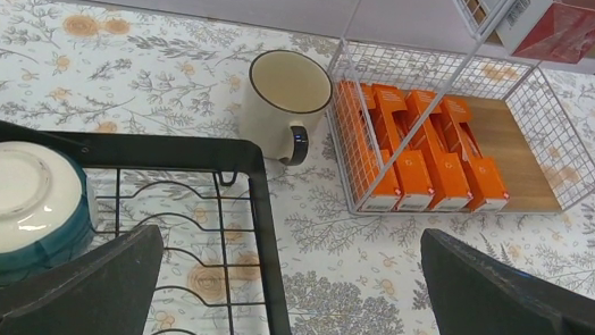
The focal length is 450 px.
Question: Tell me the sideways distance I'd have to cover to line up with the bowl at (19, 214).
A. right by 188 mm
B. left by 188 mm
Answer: B

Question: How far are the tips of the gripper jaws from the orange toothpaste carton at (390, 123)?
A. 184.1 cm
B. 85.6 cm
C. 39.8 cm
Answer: C

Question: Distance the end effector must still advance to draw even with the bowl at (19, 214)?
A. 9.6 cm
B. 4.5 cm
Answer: A

